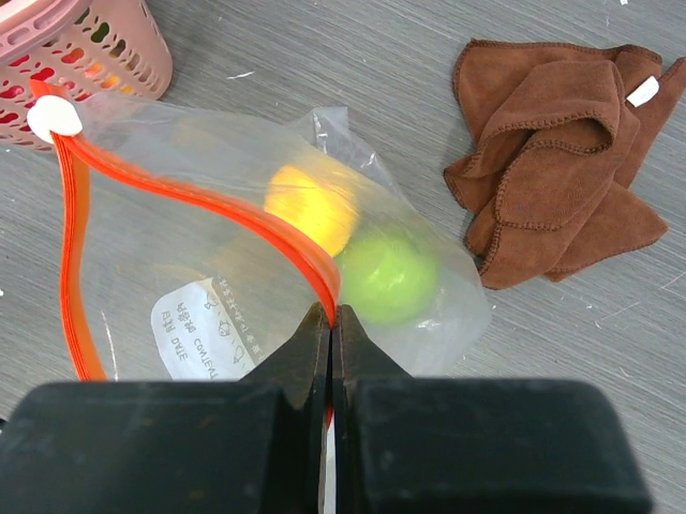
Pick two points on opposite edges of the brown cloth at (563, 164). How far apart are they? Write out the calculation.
Real size ≈ 20.9 cm
Opposite edges: (560, 278), (567, 45)
Apparent size = √((567 − 560)² + (278 − 45)²) = 233 px
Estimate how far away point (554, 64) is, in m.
0.346
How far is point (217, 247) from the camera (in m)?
0.373
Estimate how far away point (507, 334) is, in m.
0.377
